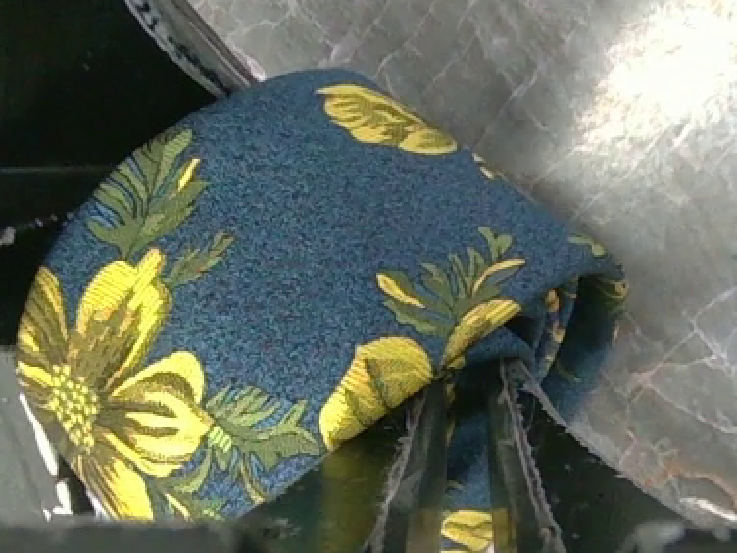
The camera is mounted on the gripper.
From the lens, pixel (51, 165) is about 13.3 cm away.
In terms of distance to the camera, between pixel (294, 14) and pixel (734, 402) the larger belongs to pixel (294, 14).
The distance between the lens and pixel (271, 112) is 12.9 cm.
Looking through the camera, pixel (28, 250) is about 13.8 cm away.
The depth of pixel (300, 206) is 11.9 cm.
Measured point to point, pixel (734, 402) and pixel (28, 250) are 12.3 cm apart.
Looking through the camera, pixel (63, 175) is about 13.5 cm away.
